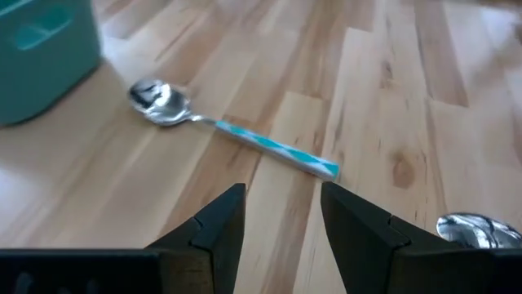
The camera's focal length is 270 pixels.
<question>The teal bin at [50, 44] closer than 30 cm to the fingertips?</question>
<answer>Yes</answer>
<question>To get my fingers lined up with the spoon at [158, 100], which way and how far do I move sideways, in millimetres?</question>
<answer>95 mm left, roughly.</answer>
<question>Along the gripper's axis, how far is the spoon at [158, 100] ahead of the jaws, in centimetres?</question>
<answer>About 11.7 cm.</answer>
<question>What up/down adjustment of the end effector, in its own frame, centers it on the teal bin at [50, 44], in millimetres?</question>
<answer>The gripper should go 62 mm up.</answer>
